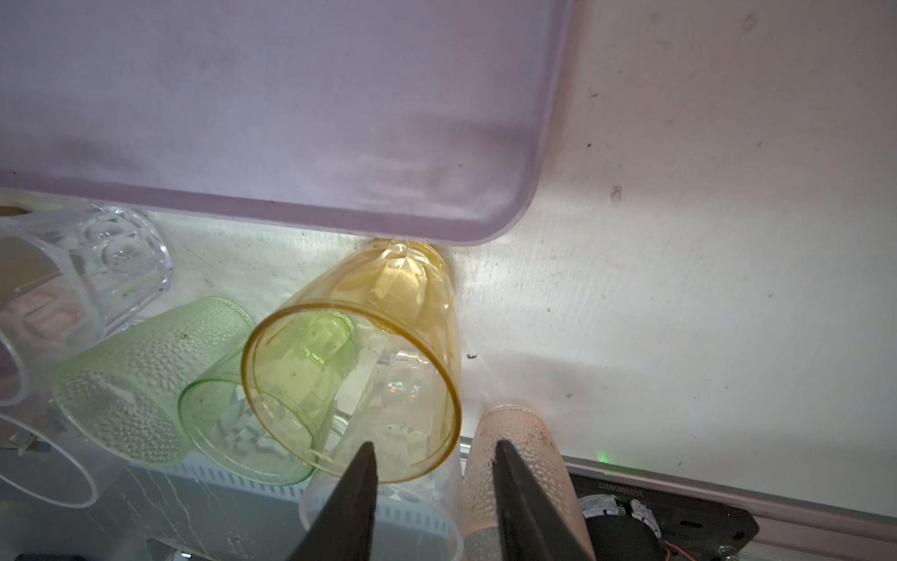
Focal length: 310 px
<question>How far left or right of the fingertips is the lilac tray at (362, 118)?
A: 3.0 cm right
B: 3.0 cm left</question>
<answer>B: 3.0 cm left</answer>
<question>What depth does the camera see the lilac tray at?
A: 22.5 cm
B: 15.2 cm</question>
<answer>B: 15.2 cm</answer>
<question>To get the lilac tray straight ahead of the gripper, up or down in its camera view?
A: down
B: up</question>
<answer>B: up</answer>
